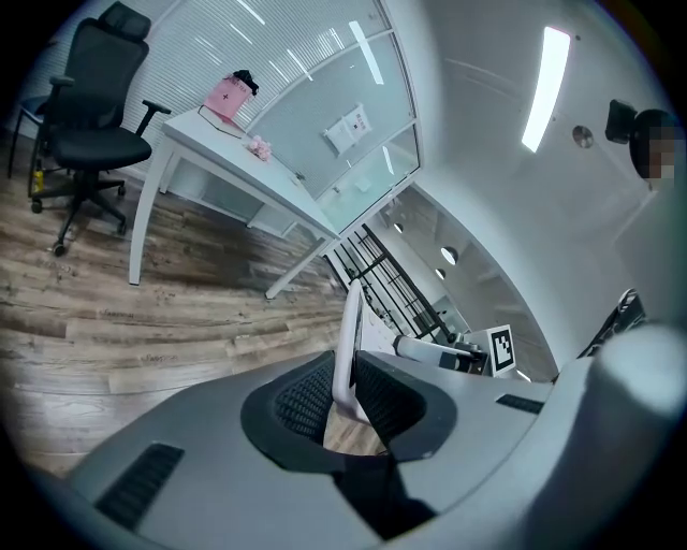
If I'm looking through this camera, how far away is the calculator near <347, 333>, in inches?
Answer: 4.4
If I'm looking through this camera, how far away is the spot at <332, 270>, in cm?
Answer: 304.6
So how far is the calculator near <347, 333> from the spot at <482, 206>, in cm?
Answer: 330.2
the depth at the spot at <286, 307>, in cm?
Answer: 138.2
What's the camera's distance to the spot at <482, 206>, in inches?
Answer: 83.7
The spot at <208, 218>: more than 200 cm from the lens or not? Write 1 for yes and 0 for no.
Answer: 0
